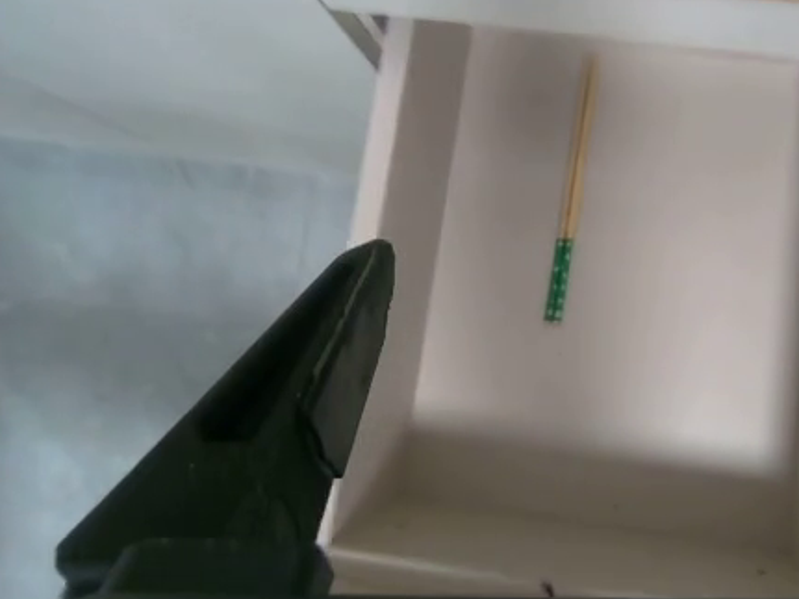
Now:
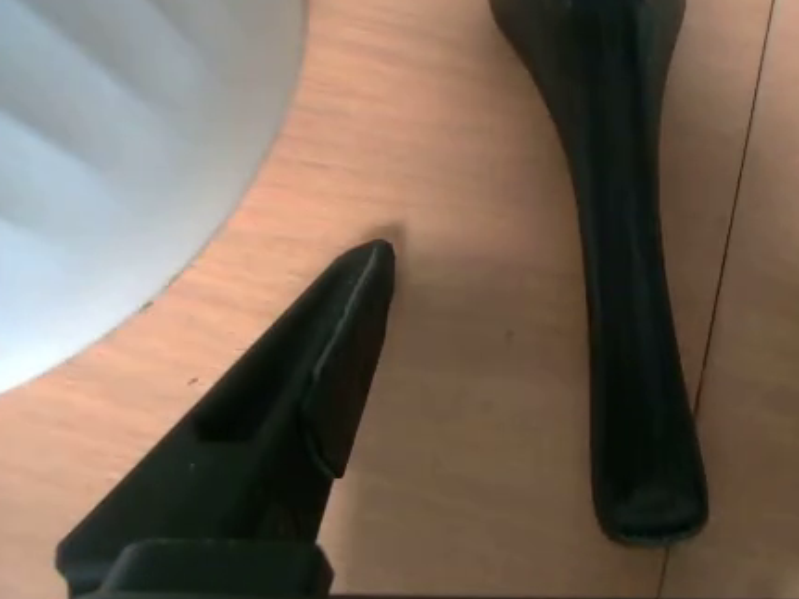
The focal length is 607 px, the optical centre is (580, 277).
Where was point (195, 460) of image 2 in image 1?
on the gripper
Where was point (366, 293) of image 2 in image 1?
on the gripper
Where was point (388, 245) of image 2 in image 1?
on the gripper
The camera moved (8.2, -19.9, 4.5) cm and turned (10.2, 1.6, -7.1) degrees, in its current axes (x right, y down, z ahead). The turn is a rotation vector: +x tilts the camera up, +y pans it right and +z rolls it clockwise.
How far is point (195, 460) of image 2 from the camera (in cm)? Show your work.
Same point in image 1: it moves with the camera, so can't triangulate
Depth by eye ~ 7.8 cm
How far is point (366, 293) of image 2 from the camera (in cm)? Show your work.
Same point in image 1: it moves with the camera, so can't triangulate
Depth by eye ~ 12.2 cm
